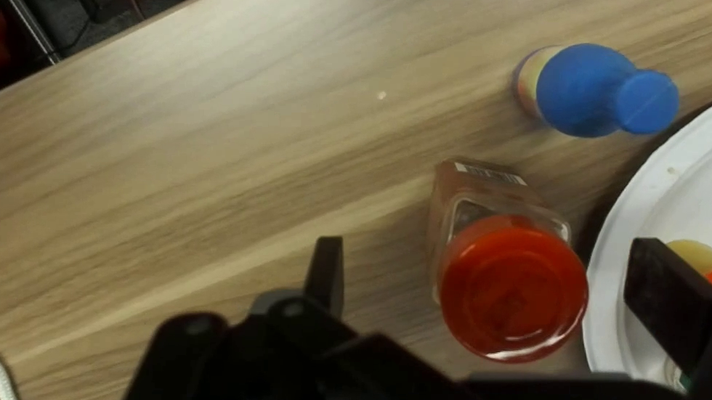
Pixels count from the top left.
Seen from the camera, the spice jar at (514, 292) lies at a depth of 15.5cm.
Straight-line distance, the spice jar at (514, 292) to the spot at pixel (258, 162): 15.2cm.
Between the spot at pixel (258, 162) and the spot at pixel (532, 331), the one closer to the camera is the spot at pixel (532, 331).
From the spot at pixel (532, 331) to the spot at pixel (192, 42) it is 19.6cm.
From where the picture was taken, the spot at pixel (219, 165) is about 26.7cm away.
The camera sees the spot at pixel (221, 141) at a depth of 26.3cm.
